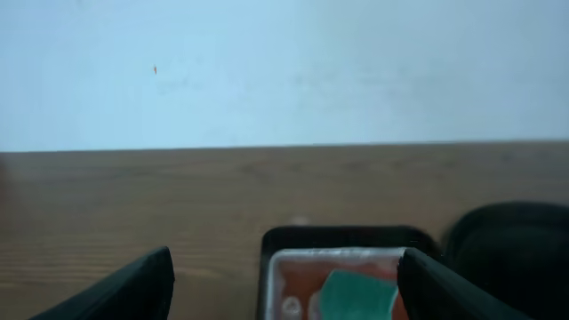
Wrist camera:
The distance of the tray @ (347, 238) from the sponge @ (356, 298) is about 85 mm.
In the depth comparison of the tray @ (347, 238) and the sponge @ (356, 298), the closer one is the sponge.
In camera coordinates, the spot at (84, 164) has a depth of 542 mm.
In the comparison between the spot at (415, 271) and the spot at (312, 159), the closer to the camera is the spot at (415, 271).
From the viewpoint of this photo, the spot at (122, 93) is 549 mm away.
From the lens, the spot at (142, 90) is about 549 mm away.
